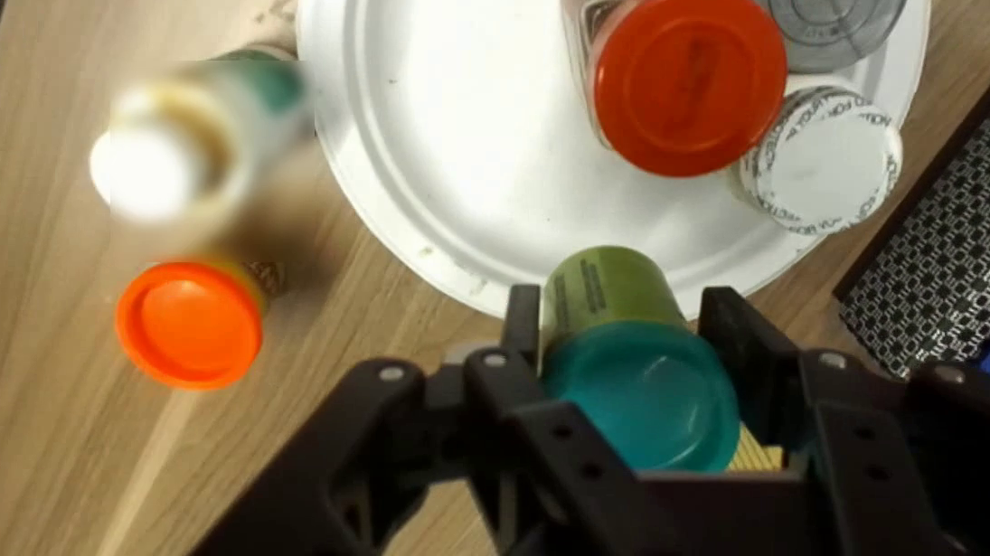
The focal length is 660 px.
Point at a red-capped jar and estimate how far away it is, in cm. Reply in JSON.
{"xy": [690, 78], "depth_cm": 14.7}
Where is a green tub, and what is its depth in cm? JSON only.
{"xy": [645, 393], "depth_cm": 14.6}
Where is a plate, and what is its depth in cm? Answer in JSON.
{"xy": [464, 86], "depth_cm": 25.6}
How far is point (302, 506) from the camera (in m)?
0.09
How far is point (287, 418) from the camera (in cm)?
32.4
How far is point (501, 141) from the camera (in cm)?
26.5
